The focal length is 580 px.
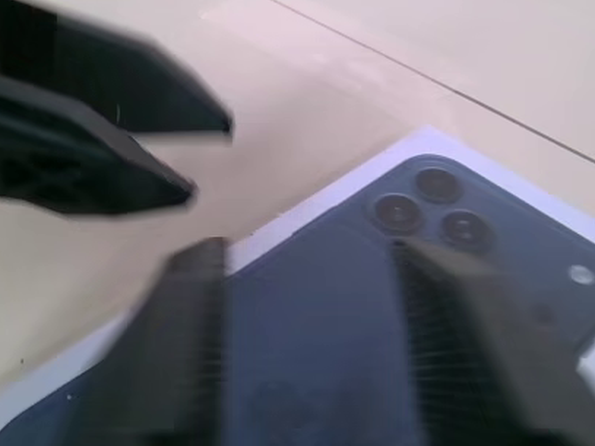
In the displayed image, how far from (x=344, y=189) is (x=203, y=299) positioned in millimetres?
119

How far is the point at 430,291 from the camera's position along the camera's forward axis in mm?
82

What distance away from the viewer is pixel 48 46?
0.491 feet

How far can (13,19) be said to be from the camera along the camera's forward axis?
149 mm

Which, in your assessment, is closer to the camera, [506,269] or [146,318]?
[146,318]

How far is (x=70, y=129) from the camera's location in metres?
0.120

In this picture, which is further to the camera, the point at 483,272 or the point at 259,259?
the point at 259,259

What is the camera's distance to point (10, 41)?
0.494ft

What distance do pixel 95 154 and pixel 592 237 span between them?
147 mm

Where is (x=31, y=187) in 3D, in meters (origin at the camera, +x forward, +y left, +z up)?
(0.131, 0.062, 0.008)

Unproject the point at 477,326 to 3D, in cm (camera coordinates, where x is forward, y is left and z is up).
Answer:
(7.0, -2.1, -1.2)

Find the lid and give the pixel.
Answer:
[385,364]

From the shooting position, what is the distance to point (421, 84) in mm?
298

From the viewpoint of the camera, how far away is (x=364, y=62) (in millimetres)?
311

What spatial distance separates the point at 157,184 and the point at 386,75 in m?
0.204

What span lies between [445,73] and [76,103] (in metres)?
0.225

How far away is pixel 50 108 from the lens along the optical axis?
0.120m
